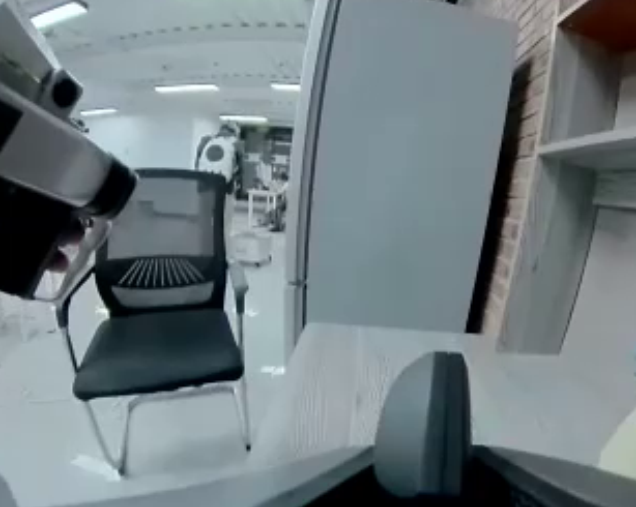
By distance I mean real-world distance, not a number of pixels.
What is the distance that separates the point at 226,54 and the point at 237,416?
4521 mm

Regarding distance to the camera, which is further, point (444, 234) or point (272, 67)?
point (272, 67)

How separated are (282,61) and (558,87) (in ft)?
14.954

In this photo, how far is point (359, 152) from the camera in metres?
0.811

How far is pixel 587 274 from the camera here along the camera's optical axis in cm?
38.0

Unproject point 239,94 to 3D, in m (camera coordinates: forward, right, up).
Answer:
(4.432, -1.174, 2.200)

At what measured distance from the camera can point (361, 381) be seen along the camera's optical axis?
1.236 ft

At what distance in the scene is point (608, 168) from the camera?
1.040 feet

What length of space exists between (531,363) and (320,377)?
0.335m

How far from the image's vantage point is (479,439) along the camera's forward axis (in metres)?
0.253

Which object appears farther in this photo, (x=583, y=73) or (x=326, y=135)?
(x=326, y=135)

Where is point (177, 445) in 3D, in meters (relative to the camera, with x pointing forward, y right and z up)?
(1.120, -0.592, -0.708)

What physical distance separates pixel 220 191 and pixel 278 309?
4.946 feet

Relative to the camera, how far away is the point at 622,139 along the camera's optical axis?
0.204 metres

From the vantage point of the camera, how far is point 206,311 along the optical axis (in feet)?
4.179

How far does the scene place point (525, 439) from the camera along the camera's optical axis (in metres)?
0.242

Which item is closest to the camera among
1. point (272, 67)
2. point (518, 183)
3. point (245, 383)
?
point (518, 183)

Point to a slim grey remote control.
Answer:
(425, 412)
